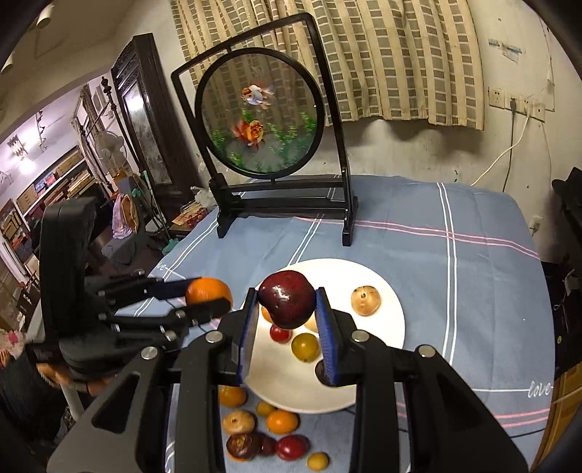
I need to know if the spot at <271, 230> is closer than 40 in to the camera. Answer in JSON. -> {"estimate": true}
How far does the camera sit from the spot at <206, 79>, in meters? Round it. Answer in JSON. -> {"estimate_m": 0.37}
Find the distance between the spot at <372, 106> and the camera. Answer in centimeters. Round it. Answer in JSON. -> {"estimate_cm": 81}
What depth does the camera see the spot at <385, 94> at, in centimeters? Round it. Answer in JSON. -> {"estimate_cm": 69}
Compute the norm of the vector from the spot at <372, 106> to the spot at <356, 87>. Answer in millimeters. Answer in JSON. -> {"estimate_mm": 118}
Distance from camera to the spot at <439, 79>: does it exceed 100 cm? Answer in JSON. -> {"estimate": false}
